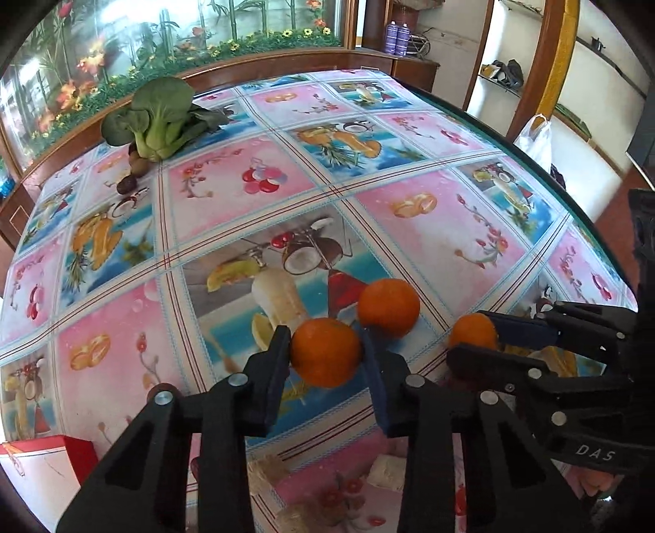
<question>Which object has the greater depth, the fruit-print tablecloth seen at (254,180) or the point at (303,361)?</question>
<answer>The fruit-print tablecloth seen at (254,180).</answer>
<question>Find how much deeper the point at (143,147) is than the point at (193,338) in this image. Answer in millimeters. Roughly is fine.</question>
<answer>77 millimetres.</answer>
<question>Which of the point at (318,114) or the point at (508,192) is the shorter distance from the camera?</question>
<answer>The point at (508,192).</answer>
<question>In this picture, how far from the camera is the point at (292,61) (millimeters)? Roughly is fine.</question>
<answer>868 millimetres.</answer>
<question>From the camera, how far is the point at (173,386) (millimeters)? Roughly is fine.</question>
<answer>111 millimetres.</answer>
